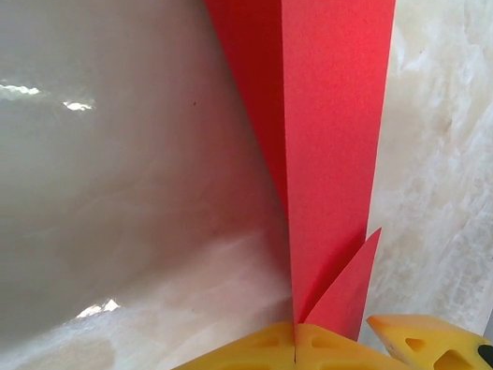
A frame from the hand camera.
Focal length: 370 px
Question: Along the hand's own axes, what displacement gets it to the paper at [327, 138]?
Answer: 0.9 centimetres right, 4.1 centimetres up, 4.2 centimetres forward

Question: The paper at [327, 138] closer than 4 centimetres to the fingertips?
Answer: no

